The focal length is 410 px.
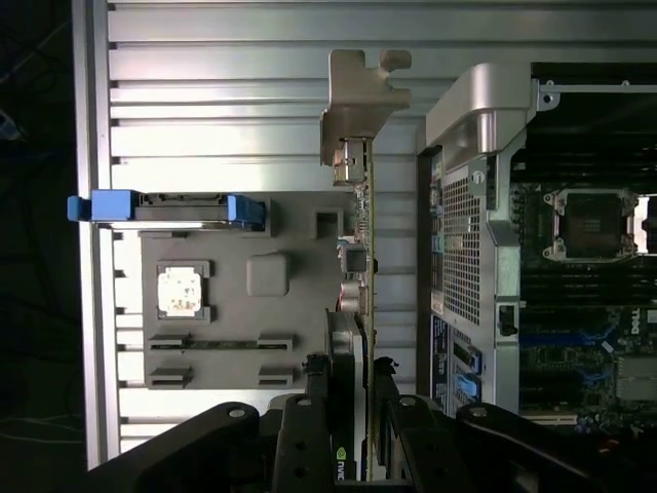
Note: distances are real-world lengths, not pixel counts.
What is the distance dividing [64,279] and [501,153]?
1.387 m

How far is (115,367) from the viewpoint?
0.435m

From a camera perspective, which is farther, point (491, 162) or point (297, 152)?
point (297, 152)

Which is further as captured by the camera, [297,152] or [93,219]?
[297,152]

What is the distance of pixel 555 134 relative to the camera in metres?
0.407

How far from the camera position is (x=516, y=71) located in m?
0.257

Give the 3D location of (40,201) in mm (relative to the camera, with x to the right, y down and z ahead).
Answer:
(-908, -157, 1264)

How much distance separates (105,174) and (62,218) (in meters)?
1.030

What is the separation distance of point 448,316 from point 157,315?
28.7 centimetres

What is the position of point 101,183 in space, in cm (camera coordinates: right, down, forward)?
(-24.1, -7.2, 42.6)

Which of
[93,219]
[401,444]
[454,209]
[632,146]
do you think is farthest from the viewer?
[632,146]

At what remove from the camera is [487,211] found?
277 mm

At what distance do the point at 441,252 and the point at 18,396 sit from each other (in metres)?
1.504

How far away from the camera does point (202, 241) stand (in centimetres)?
42.2

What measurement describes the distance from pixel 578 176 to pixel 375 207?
0.209m

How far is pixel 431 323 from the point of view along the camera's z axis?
41.7 centimetres

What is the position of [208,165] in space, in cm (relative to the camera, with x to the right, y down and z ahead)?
(-12.6, -9.1, 42.7)

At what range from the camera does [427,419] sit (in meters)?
0.099

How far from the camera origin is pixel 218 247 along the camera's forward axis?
423 millimetres

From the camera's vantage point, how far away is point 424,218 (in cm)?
41.3

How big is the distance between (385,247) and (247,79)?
0.229m

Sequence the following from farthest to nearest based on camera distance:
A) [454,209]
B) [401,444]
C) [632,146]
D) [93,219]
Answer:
[632,146] → [454,209] → [93,219] → [401,444]

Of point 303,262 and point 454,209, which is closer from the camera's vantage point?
point 454,209
